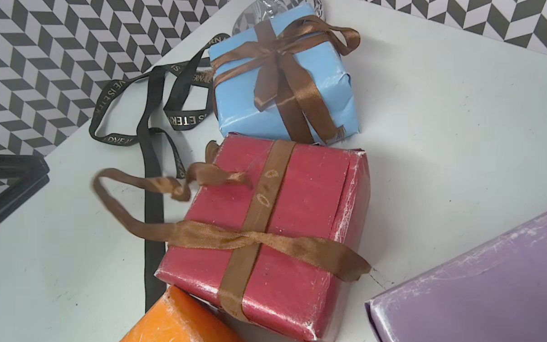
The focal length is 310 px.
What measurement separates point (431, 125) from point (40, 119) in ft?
1.888

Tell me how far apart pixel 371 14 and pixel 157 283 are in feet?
1.469

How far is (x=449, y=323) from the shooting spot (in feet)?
0.531

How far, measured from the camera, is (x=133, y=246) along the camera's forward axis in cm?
35.1

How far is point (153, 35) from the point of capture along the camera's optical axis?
56.6 centimetres

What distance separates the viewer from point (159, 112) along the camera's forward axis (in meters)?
0.473

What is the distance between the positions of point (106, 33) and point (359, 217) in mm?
503

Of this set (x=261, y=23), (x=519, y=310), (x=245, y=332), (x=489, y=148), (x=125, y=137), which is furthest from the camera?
(x=125, y=137)

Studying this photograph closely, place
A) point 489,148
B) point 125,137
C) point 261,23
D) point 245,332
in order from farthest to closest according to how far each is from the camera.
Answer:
point 125,137 > point 261,23 > point 489,148 > point 245,332

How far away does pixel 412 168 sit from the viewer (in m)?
0.310

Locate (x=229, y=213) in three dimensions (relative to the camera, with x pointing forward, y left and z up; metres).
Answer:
(0.241, 0.035, -0.033)

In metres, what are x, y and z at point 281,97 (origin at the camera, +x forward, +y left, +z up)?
(0.296, -0.008, 0.064)

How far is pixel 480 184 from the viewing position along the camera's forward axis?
285mm

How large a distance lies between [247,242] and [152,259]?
0.167 metres

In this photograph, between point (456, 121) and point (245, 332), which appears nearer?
point (245, 332)

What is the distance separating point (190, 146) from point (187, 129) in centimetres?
3.2

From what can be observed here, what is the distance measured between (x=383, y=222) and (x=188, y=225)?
175mm

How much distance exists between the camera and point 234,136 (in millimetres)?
291

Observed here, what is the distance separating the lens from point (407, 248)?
0.874ft

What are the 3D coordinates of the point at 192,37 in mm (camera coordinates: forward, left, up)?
(577, 150, 230)

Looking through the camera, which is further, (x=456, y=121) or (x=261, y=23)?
(x=261, y=23)

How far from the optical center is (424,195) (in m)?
0.291

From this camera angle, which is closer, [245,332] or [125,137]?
[245,332]
